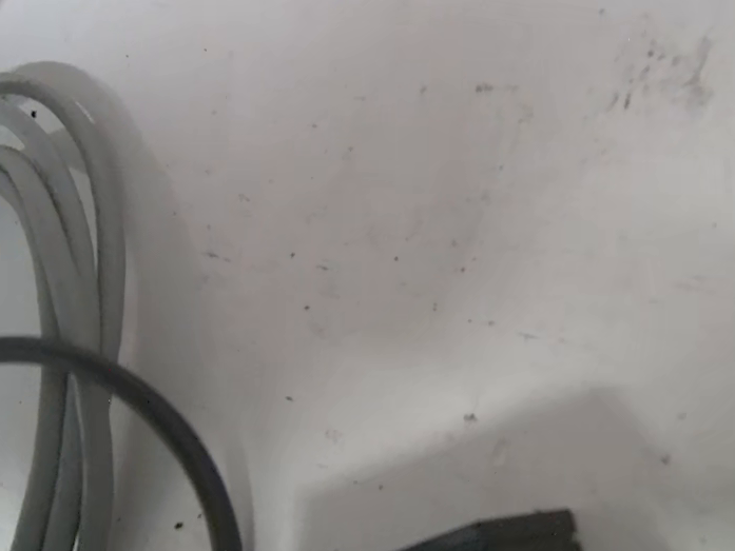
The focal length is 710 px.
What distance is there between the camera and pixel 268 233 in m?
0.171

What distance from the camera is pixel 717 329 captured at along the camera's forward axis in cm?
10.0

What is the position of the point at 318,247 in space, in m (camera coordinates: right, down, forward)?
(-0.009, -0.005, 0.159)

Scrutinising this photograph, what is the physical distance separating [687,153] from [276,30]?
0.364 feet

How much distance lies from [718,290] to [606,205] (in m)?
0.024

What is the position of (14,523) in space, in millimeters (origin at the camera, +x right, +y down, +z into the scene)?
(-97, 67, 217)

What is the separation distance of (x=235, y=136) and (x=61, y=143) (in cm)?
8.3

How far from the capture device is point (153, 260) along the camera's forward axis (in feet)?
0.651

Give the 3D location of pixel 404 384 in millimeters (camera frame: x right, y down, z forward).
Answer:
(8, 20, 136)

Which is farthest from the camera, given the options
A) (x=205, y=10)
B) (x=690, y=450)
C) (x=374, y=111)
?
(x=205, y=10)

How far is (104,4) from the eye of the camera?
24.5cm

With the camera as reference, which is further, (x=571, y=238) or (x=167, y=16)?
(x=167, y=16)

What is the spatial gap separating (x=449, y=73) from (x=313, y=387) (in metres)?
0.066

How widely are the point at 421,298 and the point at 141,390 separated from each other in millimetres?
73

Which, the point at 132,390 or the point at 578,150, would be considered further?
the point at 132,390

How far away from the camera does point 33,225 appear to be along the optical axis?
19.9cm

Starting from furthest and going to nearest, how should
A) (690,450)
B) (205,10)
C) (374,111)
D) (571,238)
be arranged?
1. (205,10)
2. (374,111)
3. (571,238)
4. (690,450)

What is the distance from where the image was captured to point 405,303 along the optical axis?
0.461 feet

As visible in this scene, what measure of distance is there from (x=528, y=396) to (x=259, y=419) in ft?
0.218

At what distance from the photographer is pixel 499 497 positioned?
118 millimetres

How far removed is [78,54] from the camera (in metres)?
0.248

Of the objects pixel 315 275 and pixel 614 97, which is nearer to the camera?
pixel 614 97

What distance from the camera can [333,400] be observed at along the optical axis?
0.483 ft
